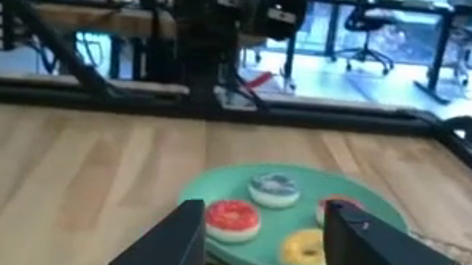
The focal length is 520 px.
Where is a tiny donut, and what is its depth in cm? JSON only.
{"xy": [272, 189], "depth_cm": 49.6}
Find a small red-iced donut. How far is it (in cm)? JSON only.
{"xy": [231, 216], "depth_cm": 43.9}
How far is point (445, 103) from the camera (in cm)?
418.0
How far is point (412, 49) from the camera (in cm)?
464.9
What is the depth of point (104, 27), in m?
1.678
